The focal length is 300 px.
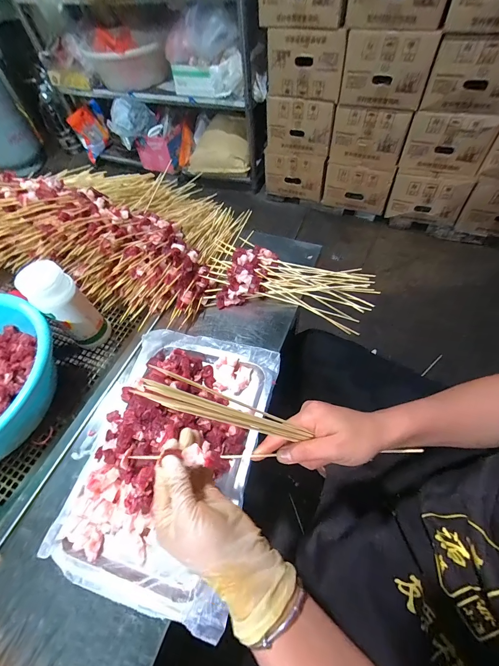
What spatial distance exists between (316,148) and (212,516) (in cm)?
153.1

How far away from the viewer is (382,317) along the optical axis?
1.378 m

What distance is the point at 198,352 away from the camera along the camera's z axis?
1.556 feet

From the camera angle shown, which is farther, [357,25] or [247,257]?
[357,25]

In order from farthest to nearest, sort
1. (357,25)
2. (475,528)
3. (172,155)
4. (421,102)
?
(172,155)
(421,102)
(357,25)
(475,528)

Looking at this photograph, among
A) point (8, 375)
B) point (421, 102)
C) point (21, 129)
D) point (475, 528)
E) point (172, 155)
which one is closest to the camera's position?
point (475, 528)

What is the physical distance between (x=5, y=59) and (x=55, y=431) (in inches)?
92.96

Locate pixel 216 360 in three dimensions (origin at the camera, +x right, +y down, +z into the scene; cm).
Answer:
(-5.2, 4.3, 46.7)

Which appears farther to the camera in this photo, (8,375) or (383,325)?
(383,325)

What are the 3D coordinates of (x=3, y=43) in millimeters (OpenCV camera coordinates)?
(-1349, -1587, 1619)

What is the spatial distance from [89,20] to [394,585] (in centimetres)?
240.5

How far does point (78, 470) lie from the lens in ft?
1.315

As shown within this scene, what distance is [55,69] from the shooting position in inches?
56.38

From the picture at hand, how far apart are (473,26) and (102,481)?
158.7 centimetres

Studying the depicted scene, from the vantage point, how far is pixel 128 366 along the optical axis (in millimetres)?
479

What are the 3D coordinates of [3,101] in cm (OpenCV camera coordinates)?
(-140.1, -131.4, 168.0)

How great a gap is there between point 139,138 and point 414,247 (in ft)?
5.023

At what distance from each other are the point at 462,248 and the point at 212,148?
1.273m

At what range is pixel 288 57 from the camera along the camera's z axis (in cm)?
108.8

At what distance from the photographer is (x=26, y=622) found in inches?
12.46

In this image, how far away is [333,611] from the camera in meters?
0.361

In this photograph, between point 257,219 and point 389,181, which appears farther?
point 257,219

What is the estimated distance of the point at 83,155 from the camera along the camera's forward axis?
79.41 inches
